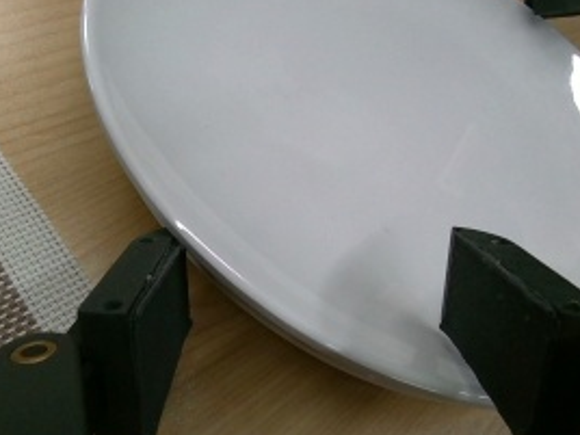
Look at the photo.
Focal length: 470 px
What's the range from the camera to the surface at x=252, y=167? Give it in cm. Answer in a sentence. The photo places the surface at x=252, y=167 at a depth of 12 centimeters.
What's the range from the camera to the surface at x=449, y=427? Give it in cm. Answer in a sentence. The photo places the surface at x=449, y=427 at a depth of 12 centimeters.
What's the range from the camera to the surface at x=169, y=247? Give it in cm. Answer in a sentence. The photo places the surface at x=169, y=247 at a depth of 8 centimeters.
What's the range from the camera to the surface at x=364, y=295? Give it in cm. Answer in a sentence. The photo places the surface at x=364, y=295 at a depth of 11 centimeters.
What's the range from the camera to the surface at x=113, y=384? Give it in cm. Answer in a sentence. The photo places the surface at x=113, y=384 at a depth of 6 centimeters.
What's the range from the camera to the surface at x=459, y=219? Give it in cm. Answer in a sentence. The photo places the surface at x=459, y=219 at a depth of 15 centimeters.
